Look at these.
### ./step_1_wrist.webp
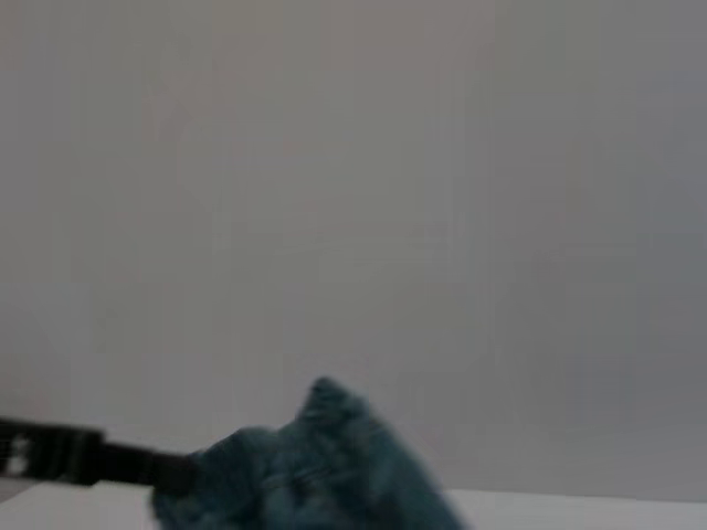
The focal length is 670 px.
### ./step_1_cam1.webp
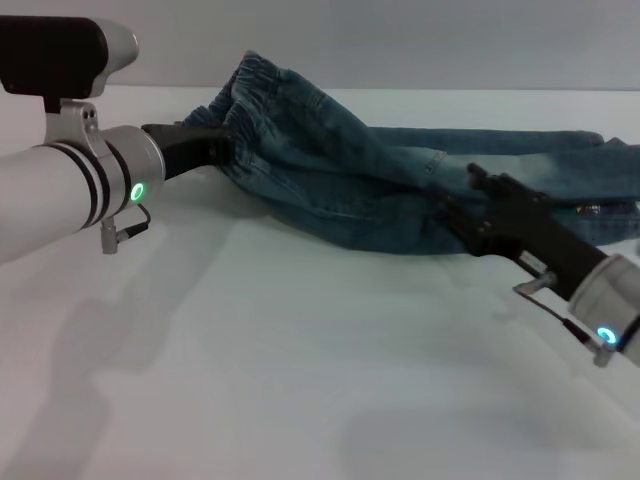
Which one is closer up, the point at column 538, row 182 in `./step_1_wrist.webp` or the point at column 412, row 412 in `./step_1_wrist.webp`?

point at column 538, row 182 in `./step_1_wrist.webp`

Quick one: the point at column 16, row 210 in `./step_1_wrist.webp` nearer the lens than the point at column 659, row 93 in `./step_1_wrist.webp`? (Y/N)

N.

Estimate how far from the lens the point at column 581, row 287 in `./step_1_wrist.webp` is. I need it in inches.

16.0

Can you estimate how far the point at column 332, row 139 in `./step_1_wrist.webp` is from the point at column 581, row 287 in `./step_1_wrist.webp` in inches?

7.3

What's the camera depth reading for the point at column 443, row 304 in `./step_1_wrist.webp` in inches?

17.6

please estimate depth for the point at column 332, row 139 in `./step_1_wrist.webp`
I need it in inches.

17.7

